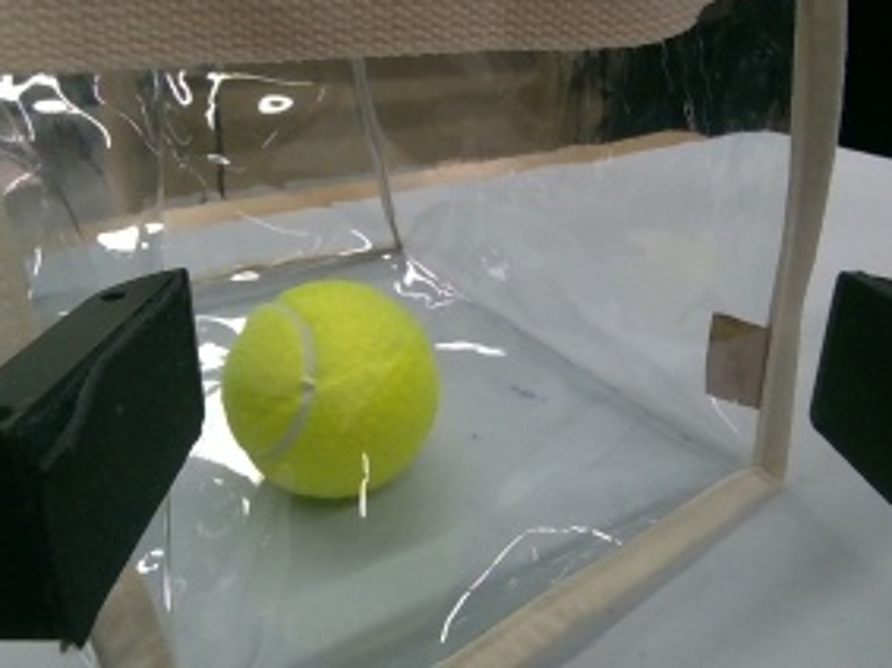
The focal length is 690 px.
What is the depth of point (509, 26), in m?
0.125
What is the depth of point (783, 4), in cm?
17.1
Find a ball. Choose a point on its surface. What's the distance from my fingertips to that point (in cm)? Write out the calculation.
Where the fingertips would meet: pixel (493, 335), depth ≈ 11.4 cm
Ball: pixel (329, 385), depth ≈ 20.0 cm
Forward = object depth − fingertip depth = 20.0 − 11.4 = 8.6 cm
Right of the fingertips ≈ -4.0 cm
Down from the fingertips ≈ 2.0 cm
Straight-line distance = √(forward² + right² + down²) = √(8.6² + (-4.0)² + 2.0²) = 9.7 cm
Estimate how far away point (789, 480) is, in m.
0.239
